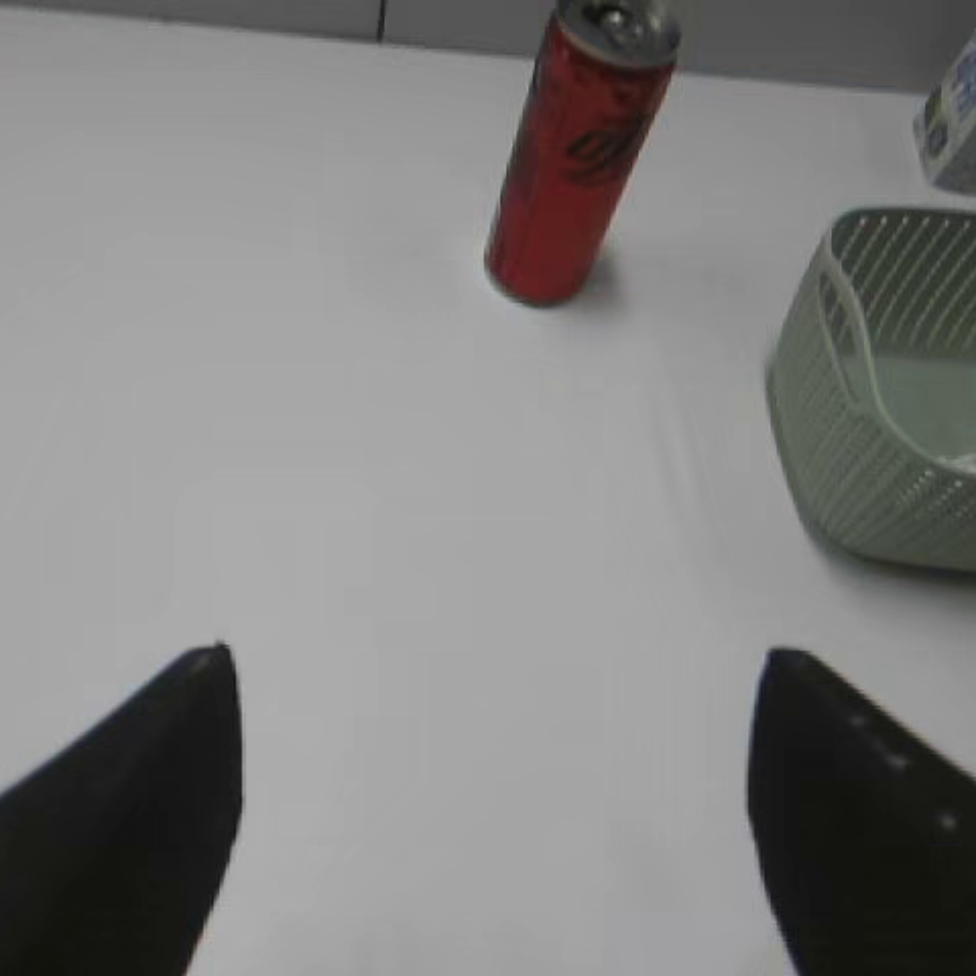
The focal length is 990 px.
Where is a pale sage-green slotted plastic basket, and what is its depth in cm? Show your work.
Location: (924, 306)
Endpoints: (946, 212), (946, 566)
Span in pixels = 566 − 212 = 354 px
Physical span ≈ 16.8 cm
Distance from the camera = focal length × physical span ÷ span in pixels = 990 × 16.8 ÷ 354 = 47.0 cm
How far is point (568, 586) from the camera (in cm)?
43.1
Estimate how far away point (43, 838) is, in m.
0.078
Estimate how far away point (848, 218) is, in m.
0.452
